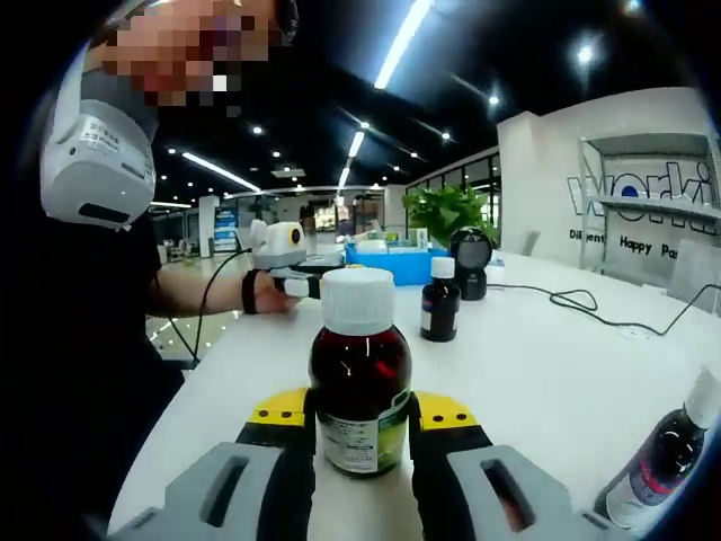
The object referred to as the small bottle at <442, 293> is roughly 9.9 cm long.
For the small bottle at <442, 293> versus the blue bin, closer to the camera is the small bottle.
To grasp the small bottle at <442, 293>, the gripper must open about 4.3 cm.
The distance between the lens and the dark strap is 33.5 cm.
